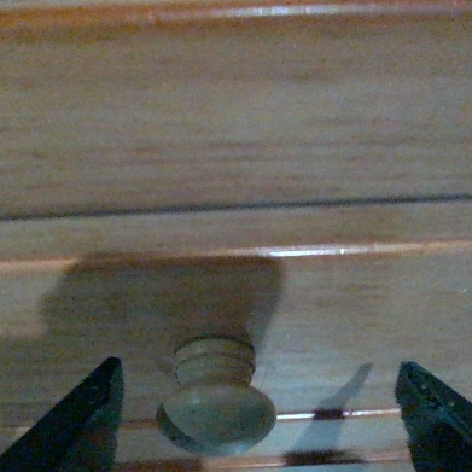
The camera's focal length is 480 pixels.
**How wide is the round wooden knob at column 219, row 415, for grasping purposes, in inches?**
~0.8 inches

